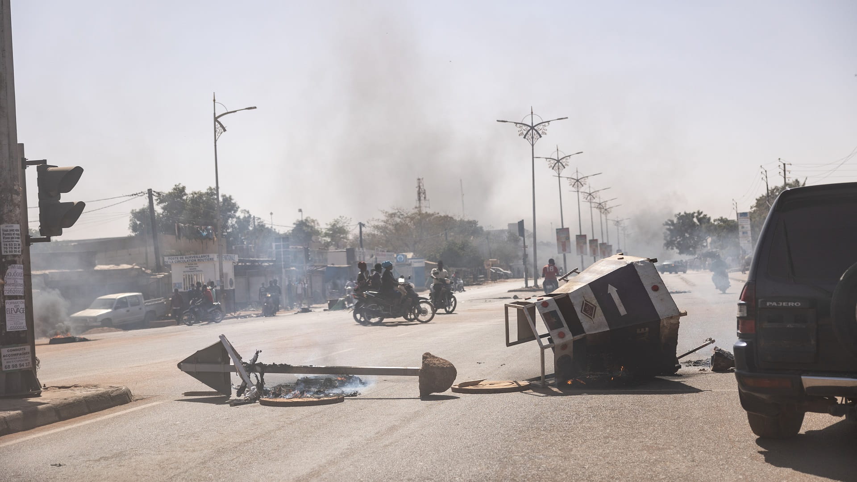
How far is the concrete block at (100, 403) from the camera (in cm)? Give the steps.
Edge pixels: (85, 405), (110, 398)
True span: about 30.4 cm
Span in the image = sqrt((110 - 85)^2 + (405 - 398)^2) = 26 px
Focal length: about 720 px
Depth = focal length * true span / span in the image = 720 * 30.4 / 26 = 841.8 cm
